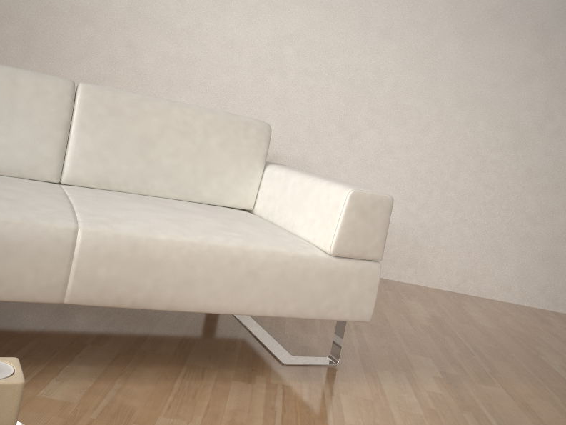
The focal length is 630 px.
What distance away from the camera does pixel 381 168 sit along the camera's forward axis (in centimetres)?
363

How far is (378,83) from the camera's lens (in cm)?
357

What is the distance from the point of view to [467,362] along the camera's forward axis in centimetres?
238

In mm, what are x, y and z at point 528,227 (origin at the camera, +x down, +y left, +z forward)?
(88, -1443, 3655)

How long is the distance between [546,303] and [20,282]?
3.10 metres

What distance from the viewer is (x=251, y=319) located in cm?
238

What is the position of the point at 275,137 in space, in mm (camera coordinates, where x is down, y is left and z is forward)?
(-436, 46, 3620)

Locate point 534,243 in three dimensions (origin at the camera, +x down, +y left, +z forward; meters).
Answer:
(0.18, -1.48, 3.66)

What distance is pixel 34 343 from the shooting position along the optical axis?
1797 mm

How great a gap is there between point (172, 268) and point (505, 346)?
1695 mm

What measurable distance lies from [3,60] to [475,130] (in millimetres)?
2774

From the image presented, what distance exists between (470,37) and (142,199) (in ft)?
7.75

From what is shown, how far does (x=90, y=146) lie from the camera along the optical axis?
2.09 metres

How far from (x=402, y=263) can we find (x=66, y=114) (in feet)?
7.34

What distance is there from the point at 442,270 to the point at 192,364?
2.18 meters

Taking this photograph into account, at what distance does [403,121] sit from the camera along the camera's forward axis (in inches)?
142

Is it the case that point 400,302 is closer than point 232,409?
No

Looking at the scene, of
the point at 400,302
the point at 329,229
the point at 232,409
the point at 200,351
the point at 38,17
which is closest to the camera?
the point at 232,409

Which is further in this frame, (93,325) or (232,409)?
(93,325)

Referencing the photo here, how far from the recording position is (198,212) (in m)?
1.99

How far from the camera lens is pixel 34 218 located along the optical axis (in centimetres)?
151

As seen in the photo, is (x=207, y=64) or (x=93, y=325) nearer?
(x=93, y=325)

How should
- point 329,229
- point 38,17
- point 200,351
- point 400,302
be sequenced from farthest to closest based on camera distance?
point 38,17 → point 400,302 → point 200,351 → point 329,229
